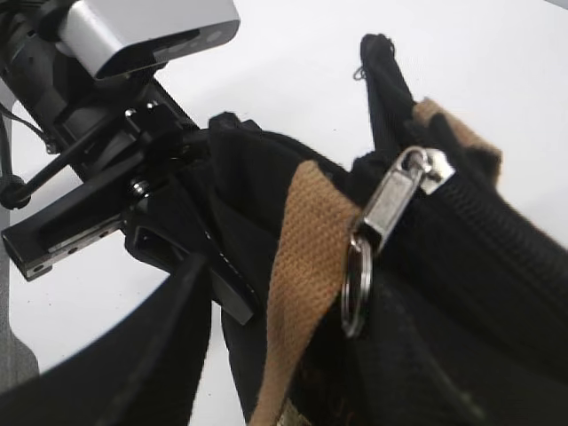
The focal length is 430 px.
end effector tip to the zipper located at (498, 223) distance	58 mm
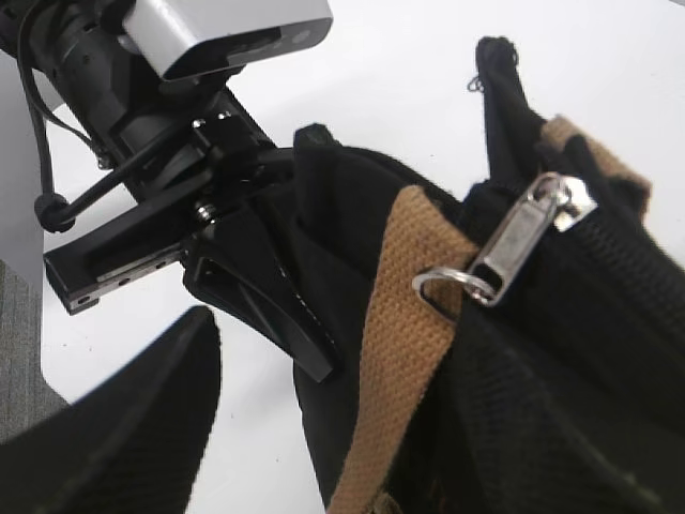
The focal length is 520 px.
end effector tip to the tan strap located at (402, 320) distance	38 mm
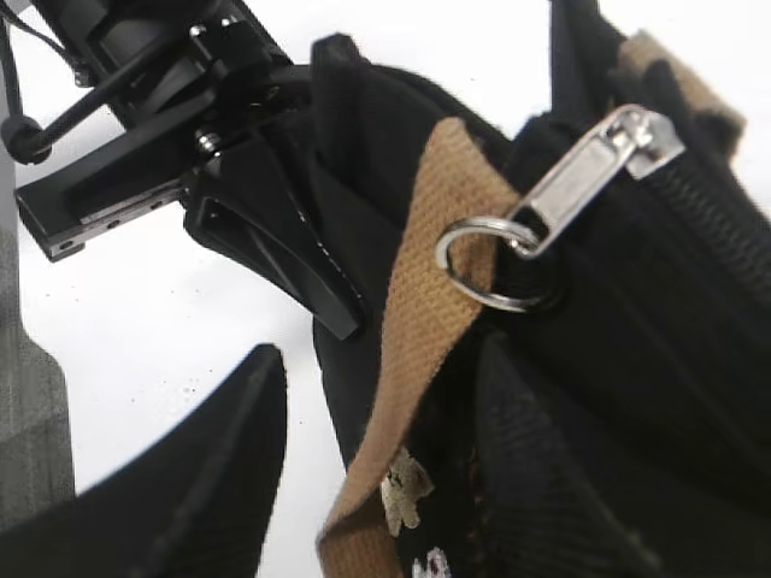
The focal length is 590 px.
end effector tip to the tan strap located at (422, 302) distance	35 mm
